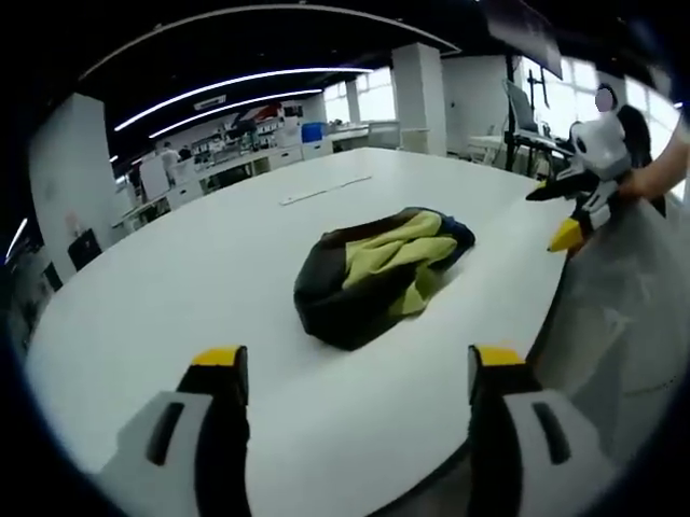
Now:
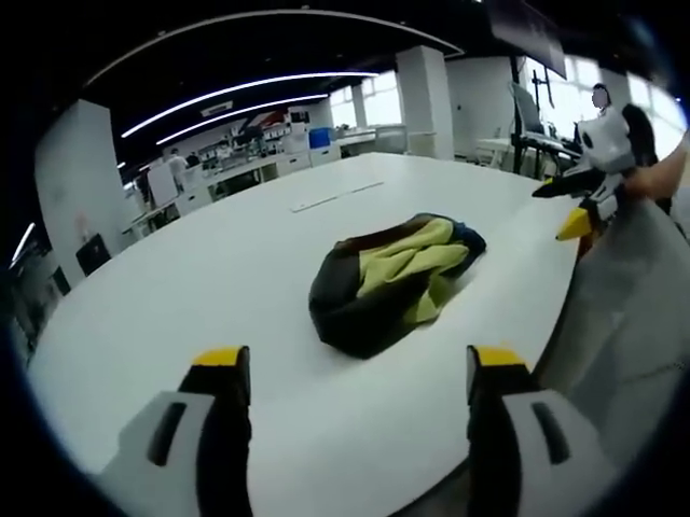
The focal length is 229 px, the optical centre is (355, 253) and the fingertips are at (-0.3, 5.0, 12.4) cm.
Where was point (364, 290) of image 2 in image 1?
[350, 281]
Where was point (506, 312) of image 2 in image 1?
[495, 307]
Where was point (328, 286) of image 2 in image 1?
[314, 277]
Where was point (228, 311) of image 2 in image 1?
[216, 305]
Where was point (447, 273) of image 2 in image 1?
[435, 265]
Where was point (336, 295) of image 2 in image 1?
[322, 286]
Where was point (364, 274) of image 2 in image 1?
[350, 265]
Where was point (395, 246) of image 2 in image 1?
[381, 237]
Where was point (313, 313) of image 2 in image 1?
[298, 304]
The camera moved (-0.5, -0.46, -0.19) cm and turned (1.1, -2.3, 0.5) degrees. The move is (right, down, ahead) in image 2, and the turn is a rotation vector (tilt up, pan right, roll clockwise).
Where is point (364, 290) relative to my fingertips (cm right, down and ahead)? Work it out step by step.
Same point in image 1: (350, 281)
Lens distortion: small
Corrected for the turn = (350, 281) rotated by (-1.1, 2.3, -0.5) degrees = (359, 285)
Disparity in x = 359 − 364 = -5 px, too small to triangulate
Depth ≈ 22.5 cm
Right of the camera = (x − centre x) × depth ÷ focal length = (364 − 355) × 22.5 ÷ 229 = 0.9 cm
Down from the camera = (y − centre y) × depth ÷ focal length = (290 − 253) × 22.5 ÷ 229 = 3.6 cm
From the fingertips = (right, down, depth) − fingertips = (0.9, 3.6, 22.5) − (-0.3, 5.0, 12.4) = (1.2, -1.4, 10.1) cm
Is that point where the fingertips would close? no
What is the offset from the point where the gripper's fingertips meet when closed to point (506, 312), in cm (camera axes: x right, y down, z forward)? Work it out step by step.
Same point in image 1: (495, 307)
Lens distortion: too large to triangulate
Depth ≈ 20.8 cm
Right of the camera ≈ 16.8 cm
Down from the camera ≈ 6.7 cm
From the fingertips = (right, down, depth) − fingertips = (16.8, 6.7, 20.8) − (-0.3, 5.0, 12.4) = (17.1, 1.7, 8.4) cm
Is that point where the fingertips would close? no
